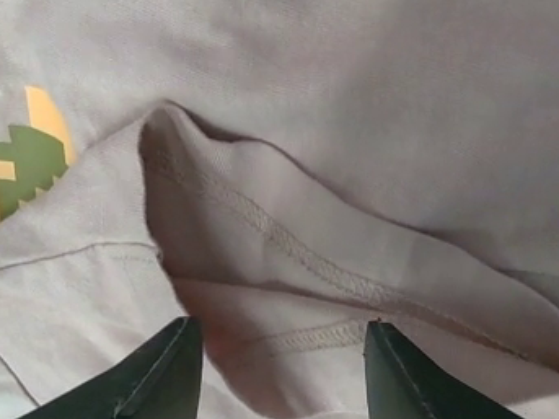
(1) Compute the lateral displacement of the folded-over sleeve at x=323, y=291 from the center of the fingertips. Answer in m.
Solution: 0.011 metres right
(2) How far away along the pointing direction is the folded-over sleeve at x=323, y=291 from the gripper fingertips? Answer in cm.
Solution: 1.9 centimetres
